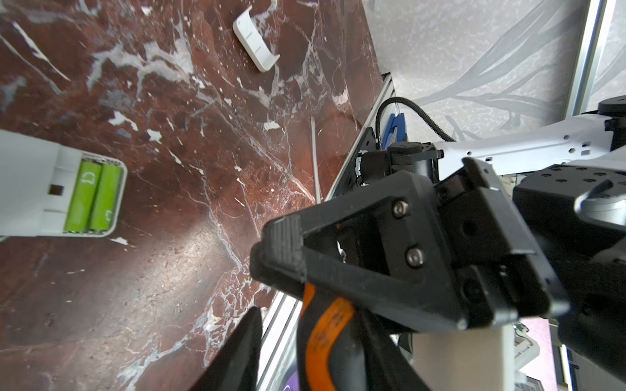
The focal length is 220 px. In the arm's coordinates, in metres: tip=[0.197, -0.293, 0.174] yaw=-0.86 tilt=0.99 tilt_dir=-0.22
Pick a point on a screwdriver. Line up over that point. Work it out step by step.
Screwdriver: pixel (322, 335)
Where the gripper would land: (168, 264)
Gap right in the picture ~ -0.012 m (as if seen from straight overhead; perspective puts the point's pixel right of the landing spot)
Gap up in the picture ~ 0.005 m (as if seen from straight overhead; perspective puts the point's pixel below the landing spot)
Picture right, in the arm's axes = (cos(yaw), sin(yaw)) = (cos(-0.86), sin(-0.86)) = (0.652, -0.758)
Picture up, in the arm's axes = (-sin(yaw), cos(yaw)) = (0.758, 0.652)
Move = gap right * picture right + gap up * picture up = -0.012 * (0.652, -0.758) + 0.005 * (0.758, 0.652) = (-0.004, 0.012) m
New position = tip + move = (0.197, -0.293) + (-0.004, 0.012) = (0.193, -0.281) m
Length of the move = sqrt((-0.004)**2 + 0.012**2) = 0.013 m
Lined up before the move (within 0.02 m)? 0.013 < 0.02, so yes
